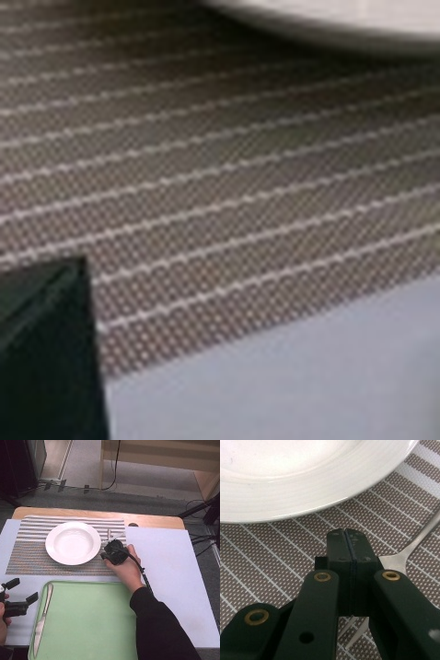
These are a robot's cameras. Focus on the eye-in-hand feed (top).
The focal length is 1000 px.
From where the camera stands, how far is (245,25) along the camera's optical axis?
11.43 inches

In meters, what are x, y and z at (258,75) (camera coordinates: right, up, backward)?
(0.011, 0.038, -0.268)

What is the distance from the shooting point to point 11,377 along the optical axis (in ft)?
0.266

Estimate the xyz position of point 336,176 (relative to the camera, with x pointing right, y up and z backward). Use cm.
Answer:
(2.8, 1.0, -23.4)

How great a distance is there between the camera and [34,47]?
0.274 m

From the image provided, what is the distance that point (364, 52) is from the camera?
269 mm

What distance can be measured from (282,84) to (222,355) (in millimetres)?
100

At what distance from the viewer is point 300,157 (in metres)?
0.240

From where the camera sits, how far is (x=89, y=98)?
255 millimetres

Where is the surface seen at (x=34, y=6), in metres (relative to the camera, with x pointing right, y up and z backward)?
(-0.048, 0.057, -0.292)

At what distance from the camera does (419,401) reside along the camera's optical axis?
0.179 m

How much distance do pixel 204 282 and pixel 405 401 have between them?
0.048 metres

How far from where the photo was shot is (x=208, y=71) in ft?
0.885

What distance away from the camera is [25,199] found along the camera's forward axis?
0.223 m
